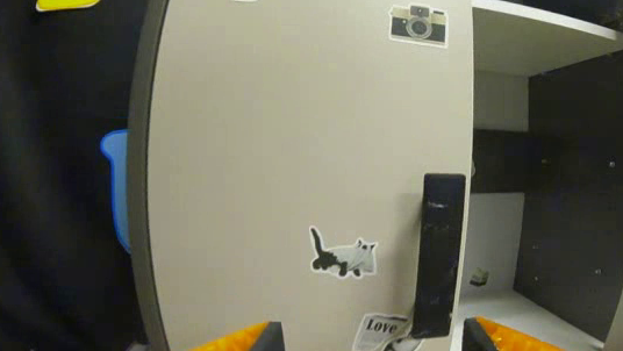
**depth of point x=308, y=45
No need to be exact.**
Approx. 27 centimeters

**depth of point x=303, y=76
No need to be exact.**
Approx. 27 centimeters

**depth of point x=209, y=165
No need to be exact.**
Approx. 27 centimeters

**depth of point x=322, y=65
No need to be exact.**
Approx. 27 centimeters

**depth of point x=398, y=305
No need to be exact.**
Approx. 28 centimeters

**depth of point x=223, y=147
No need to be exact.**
Approx. 27 centimeters

